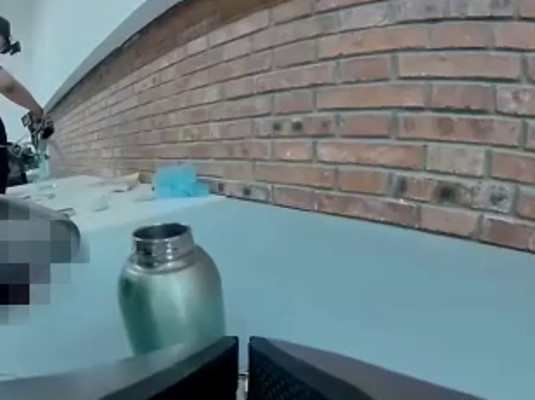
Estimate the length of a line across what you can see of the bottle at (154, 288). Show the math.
Real size ~ 6.2 cm
Edge pixels: (117, 294), (218, 278)
Size in the image = sqrt((218 - 117)**2 + (294 - 278)**2) = 102 px
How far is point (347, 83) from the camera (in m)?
0.487
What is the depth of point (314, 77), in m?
0.528
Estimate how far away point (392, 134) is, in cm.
45.4
